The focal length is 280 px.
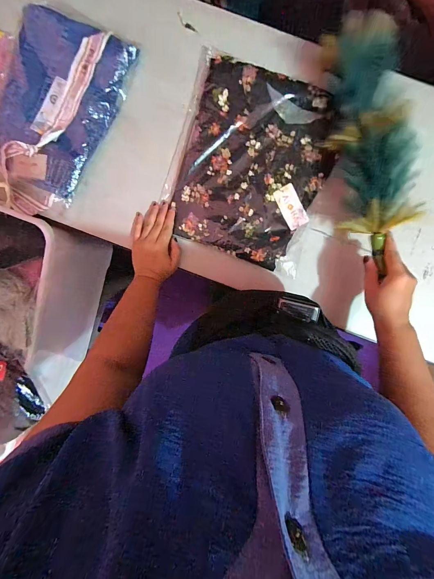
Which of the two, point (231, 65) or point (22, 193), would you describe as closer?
point (231, 65)

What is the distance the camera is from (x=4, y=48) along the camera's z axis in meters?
0.49

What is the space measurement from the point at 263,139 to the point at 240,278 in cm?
25.0

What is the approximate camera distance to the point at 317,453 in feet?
0.66

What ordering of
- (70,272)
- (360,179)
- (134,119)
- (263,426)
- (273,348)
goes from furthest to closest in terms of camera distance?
(70,272)
(134,119)
(360,179)
(273,348)
(263,426)

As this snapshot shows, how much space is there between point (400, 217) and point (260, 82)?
316 millimetres

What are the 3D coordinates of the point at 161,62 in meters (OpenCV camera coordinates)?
(-0.098, -0.397, 0.484)

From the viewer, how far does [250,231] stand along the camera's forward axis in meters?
0.50

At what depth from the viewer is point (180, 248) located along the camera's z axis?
526mm

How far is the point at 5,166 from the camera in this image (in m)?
0.49

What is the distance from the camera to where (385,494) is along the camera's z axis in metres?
0.19

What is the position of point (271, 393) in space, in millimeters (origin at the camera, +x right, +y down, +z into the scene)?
(47, 89, 237)

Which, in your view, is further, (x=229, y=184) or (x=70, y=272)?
(x=70, y=272)

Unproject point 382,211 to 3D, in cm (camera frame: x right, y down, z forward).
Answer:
(24.9, -11.8, 41.6)

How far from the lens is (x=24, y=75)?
0.47m

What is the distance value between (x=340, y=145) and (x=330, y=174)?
2.71 inches

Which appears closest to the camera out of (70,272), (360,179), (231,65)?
(360,179)

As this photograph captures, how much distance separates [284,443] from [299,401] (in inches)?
1.73

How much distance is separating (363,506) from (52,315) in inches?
23.85

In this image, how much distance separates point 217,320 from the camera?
347 millimetres

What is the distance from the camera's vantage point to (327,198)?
49.6 cm

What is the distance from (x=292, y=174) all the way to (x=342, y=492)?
0.46 m
